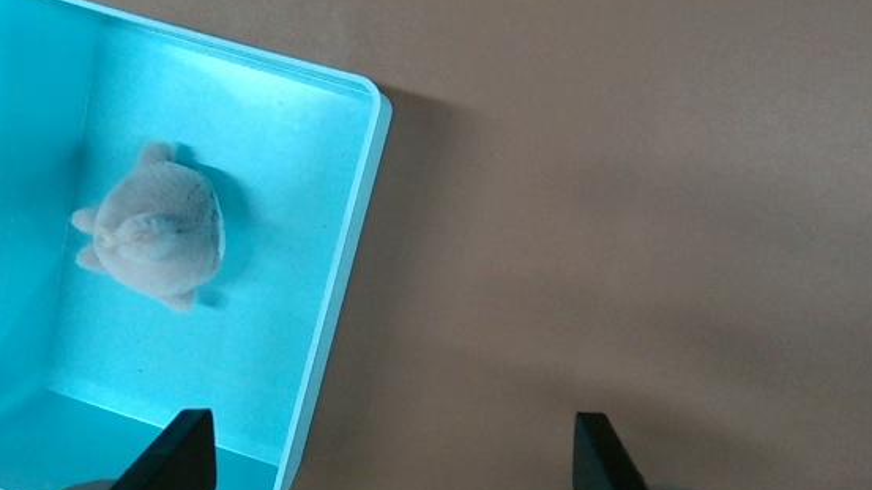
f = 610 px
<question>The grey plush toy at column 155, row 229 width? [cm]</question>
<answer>8.2 cm</answer>
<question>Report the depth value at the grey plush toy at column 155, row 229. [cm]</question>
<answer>36.5 cm</answer>
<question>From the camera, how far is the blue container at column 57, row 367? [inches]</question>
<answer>19.1 in</answer>
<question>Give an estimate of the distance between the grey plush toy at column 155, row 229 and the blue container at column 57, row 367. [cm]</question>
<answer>21.2 cm</answer>
